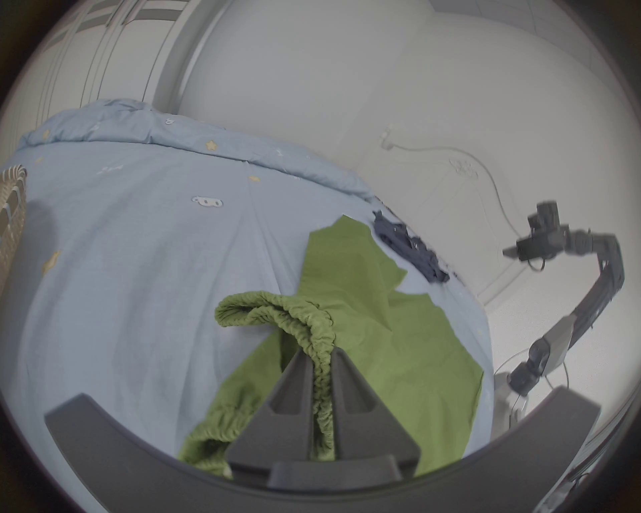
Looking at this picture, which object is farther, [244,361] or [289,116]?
[289,116]

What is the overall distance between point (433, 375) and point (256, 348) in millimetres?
266

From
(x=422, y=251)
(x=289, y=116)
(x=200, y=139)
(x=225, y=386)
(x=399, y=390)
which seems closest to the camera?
(x=225, y=386)

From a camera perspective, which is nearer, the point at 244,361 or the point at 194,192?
the point at 244,361

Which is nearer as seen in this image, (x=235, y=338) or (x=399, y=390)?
(x=235, y=338)

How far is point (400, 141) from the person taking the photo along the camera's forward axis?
1.124m

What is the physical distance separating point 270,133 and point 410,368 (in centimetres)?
174.8

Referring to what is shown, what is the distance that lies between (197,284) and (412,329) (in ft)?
1.059

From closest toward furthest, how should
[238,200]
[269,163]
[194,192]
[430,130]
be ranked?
[194,192], [238,200], [269,163], [430,130]

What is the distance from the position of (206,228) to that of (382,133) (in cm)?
163.5

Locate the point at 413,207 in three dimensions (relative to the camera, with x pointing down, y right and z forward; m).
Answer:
(-0.342, 0.646, 1.091)

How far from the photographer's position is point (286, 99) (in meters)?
1.120

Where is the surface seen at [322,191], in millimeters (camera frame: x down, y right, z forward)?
(-254, 7, 642)

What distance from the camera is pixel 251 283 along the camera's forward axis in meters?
0.186

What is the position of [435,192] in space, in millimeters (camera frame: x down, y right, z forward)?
(-426, 758, 967)

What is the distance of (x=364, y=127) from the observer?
141.4 centimetres

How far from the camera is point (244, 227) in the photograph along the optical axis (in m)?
0.251

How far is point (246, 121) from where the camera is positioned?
1.120m

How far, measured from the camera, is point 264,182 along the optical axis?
0.427 m

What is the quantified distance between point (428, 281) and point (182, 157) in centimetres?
79.8

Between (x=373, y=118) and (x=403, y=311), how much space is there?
1.765 m

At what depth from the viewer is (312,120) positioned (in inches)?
53.88

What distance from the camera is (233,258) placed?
0.198 meters
